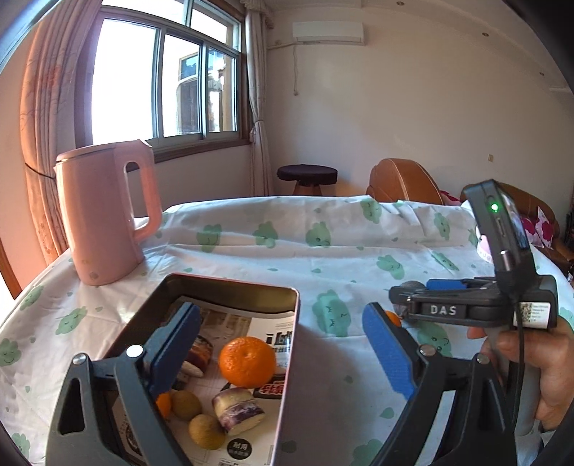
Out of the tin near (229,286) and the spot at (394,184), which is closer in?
Looks like the tin near (229,286).
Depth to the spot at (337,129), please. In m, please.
Estimated at 2.208 m.
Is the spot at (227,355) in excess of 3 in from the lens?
yes
